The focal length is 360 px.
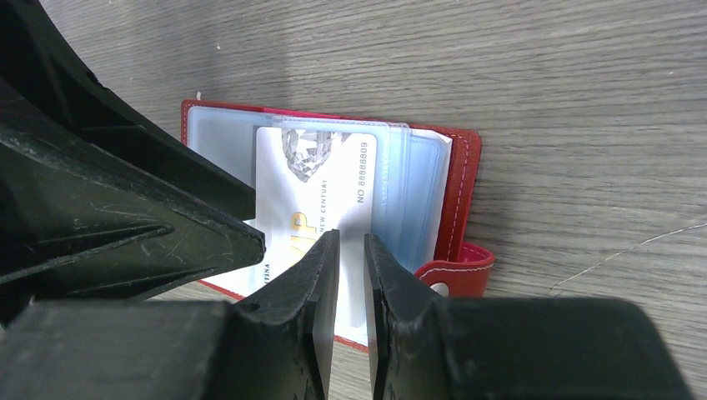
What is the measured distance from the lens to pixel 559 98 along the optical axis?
119 mm

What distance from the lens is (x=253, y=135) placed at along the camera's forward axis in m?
0.172

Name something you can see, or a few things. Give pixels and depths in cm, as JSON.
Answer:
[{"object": "card holder", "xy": [462, 192], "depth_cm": 13.3}]

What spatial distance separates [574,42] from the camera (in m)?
0.115

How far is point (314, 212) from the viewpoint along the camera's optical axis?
159mm

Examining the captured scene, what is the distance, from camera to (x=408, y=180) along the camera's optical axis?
139mm

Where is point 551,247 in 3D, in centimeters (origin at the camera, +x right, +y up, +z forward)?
(6.9, -1.6, 12.7)

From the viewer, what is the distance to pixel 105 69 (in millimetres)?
233

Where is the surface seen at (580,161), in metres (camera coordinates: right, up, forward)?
(0.075, 0.013, 0.119)

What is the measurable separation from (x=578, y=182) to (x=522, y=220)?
22 mm

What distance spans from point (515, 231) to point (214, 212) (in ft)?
0.359

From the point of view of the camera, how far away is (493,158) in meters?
0.131

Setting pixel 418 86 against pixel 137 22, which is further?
pixel 137 22

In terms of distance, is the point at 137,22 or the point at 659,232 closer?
the point at 659,232

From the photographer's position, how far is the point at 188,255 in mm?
130

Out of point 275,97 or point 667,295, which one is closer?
point 667,295

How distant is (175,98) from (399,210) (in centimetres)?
15.0

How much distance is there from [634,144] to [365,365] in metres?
0.140
